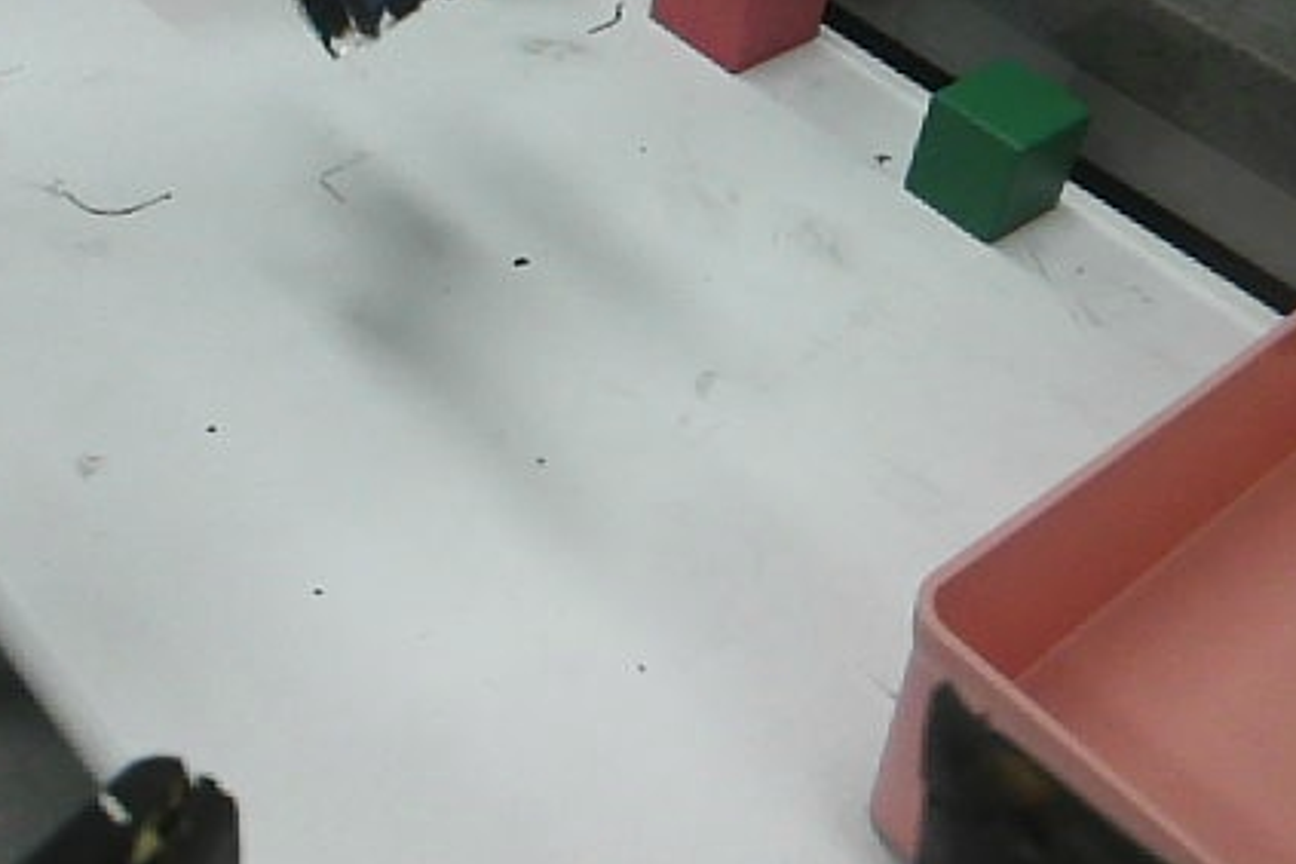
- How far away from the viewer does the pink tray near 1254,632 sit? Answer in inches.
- 19.8 inches from the camera.
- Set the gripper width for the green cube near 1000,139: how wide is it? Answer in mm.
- Around 63 millimeters, I'd say.
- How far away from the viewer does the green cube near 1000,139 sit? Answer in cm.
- 60.9 centimeters.
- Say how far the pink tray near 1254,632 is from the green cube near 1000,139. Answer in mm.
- That's roughly 219 millimeters.
